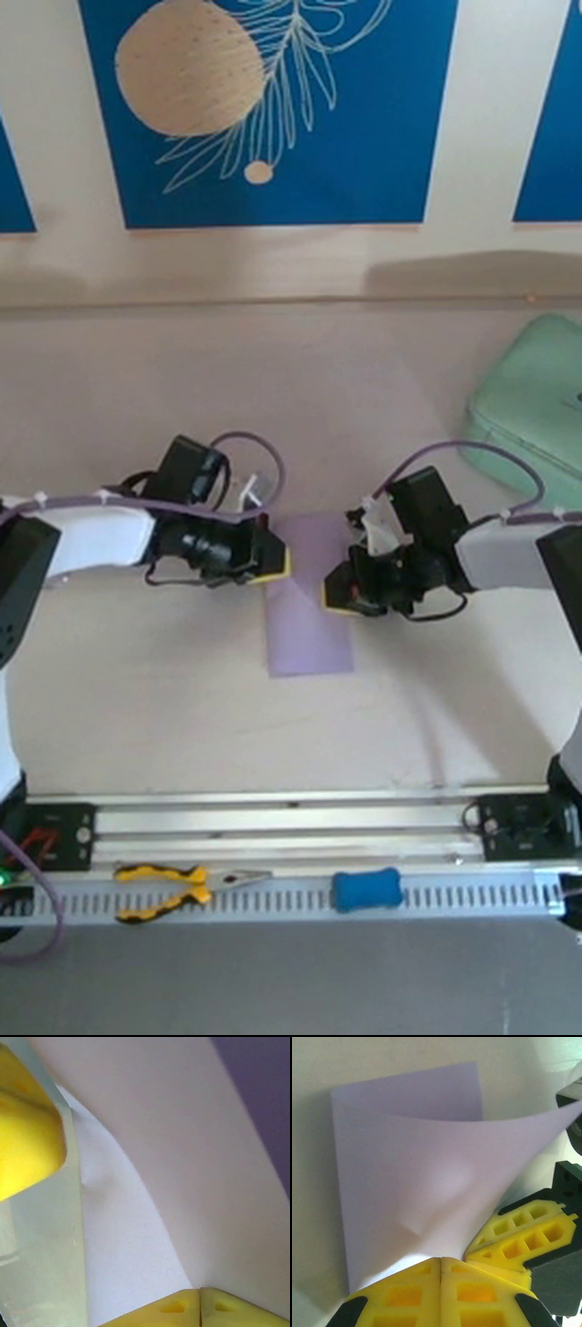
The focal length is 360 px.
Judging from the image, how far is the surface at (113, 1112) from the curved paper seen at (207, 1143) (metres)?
0.041 metres
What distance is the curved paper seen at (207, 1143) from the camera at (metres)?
0.080 metres
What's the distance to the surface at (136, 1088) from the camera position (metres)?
0.099 metres
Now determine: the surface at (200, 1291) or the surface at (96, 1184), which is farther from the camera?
The surface at (96, 1184)
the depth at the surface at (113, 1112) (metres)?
0.111 metres
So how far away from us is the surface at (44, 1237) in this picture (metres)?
0.200 metres
